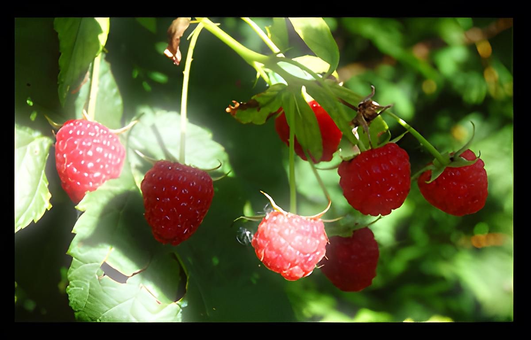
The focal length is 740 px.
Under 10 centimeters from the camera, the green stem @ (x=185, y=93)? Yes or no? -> no
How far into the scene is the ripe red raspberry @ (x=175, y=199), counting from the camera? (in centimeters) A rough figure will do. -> 18
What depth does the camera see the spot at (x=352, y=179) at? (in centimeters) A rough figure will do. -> 18
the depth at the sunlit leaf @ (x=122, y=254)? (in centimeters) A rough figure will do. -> 20
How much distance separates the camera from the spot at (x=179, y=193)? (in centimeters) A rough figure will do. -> 18
